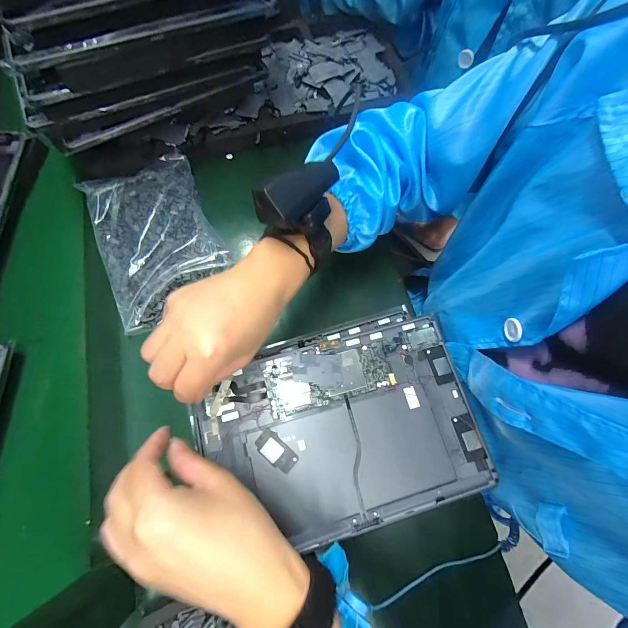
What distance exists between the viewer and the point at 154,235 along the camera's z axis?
0.378 meters

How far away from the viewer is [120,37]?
27.7cm

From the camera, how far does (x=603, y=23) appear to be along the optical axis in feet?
0.549

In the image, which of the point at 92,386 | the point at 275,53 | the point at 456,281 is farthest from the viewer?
the point at 275,53

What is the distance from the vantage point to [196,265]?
0.369m

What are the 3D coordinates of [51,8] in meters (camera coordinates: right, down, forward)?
(-0.217, -0.253, 0.249)

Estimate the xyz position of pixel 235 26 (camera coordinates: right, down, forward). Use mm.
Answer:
(-79, -289, 303)

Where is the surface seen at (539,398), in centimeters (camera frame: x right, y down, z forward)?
(14.1, 5.3, 18.8)

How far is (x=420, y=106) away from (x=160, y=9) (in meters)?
0.252

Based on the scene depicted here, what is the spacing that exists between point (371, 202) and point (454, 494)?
0.905 feet

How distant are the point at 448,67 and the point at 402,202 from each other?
9.56 inches

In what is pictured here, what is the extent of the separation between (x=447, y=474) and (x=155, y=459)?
24.6 centimetres

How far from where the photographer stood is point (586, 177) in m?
0.183

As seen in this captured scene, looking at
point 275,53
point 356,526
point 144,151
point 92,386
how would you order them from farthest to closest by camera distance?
point 275,53
point 144,151
point 92,386
point 356,526

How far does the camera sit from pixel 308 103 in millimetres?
442

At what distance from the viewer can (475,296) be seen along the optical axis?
10.94 inches

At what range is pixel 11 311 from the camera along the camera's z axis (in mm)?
357

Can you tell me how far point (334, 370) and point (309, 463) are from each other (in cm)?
8.7

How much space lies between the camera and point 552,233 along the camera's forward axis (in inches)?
8.23

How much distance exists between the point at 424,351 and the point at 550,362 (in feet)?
0.342

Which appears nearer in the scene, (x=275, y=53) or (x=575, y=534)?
(x=575, y=534)

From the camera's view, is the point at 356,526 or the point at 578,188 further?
the point at 356,526

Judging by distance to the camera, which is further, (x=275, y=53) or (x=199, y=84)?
(x=275, y=53)
